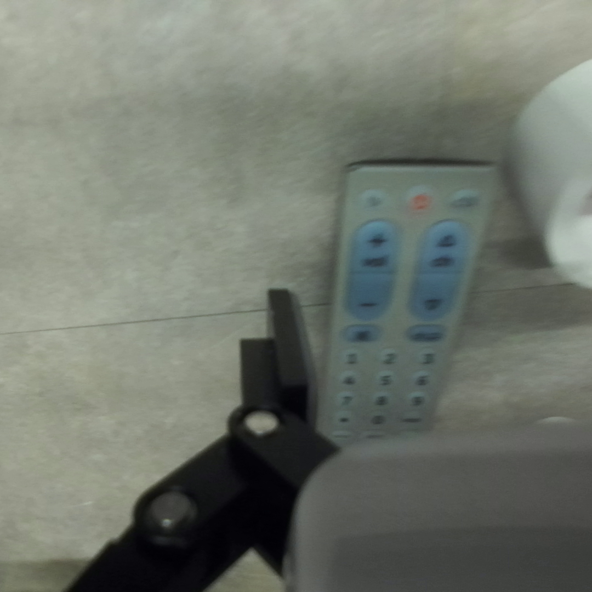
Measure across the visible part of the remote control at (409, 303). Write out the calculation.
Physical span ≈ 4.7 cm
Opposite edges: (333, 293), (462, 310)
Apparent span = √((462 - 333)² + (310 - 293)²) = 130 px
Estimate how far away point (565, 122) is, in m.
0.17
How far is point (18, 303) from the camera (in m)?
0.24
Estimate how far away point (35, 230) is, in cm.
21.5
